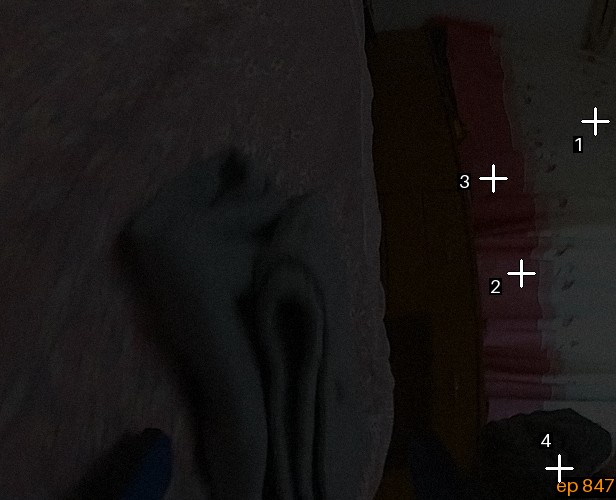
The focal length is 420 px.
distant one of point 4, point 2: Point 2.
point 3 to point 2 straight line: 0.49 m.
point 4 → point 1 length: 1.87 m.
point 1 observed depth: 1.93 m.
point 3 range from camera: 1.96 m.
